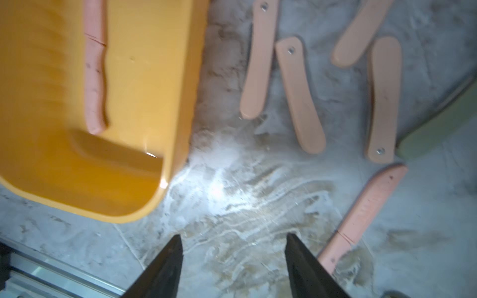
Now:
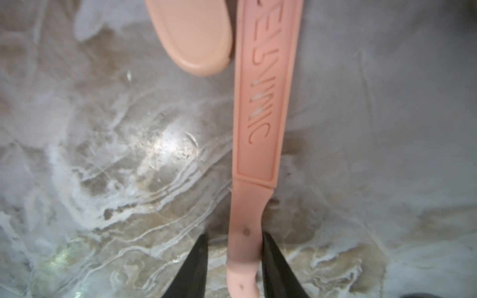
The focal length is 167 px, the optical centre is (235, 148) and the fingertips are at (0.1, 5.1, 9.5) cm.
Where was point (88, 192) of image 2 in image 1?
[224, 193]
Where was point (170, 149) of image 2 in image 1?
[274, 179]
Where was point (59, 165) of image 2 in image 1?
[218, 177]
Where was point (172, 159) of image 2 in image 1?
[273, 184]
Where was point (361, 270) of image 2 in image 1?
[360, 266]
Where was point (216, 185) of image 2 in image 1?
[290, 200]
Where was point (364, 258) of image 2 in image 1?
[361, 257]
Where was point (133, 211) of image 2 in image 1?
[243, 207]
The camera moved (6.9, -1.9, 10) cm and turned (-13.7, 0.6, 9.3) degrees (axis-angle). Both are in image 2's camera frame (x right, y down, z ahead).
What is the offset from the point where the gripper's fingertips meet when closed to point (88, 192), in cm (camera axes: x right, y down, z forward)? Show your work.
Same point in image 1: (224, 193)
Lens distortion: small
With the camera's turn undone = (224, 193) rotated by (13.7, -0.6, -9.3) degrees = (227, 153)
Disparity in x = 227 - 88 = 139 px
Pixels from centre = 227 - 235 = -8 px
Depth = (focal length * move right - pixels from centre * move ahead) / disparity = (167 * 6.9 - (-8) * 10) / 139 = (1152.3 - (-80)) / 139 = 1232.3 / 139 = 8.9 cm
Right of the camera = (x - centre x) * depth / focal length = (88 - 235) * 8.9 / 167 = -7.8 cm
Down from the camera = (y - centre y) * depth / focal length = (192 - 148) * 8.9 / 167 = 2.3 cm
Offset = (right, down, depth) - fingertips = (-7.8, 2.3, 8.9) - (0.1, 5.1, 9.5) = (-7.9, -2.8, -0.6) cm
Between the fingers? no
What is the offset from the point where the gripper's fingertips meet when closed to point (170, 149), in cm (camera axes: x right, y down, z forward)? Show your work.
Same point in image 1: (274, 179)
Lens distortion: small
With the camera's turn undone = (274, 179) rotated by (13.7, -0.6, -9.3) degrees = (273, 132)
Disparity in x = 273 - 170 = 103 px
Pixels from centre = 273 - 235 = 38 px
Depth = (focal length * move right - pixels from centre * move ahead) / disparity = (167 * 6.9 - 38 * 10) / 103 = (1152.3 - 380) / 103 = 772.3 / 103 = 7.5 cm
Right of the camera = (x - centre x) * depth / focal length = (170 - 235) * 7.5 / 167 = -2.9 cm
Down from the camera = (y - centre y) * depth / focal length = (149 - 148) * 7.5 / 167 = 0.0 cm
Offset = (right, down, depth) - fingertips = (-2.9, 0.0, 7.5) - (0.1, 5.1, 9.5) = (-3.0, -5.1, -2.0) cm
Between the fingers? no
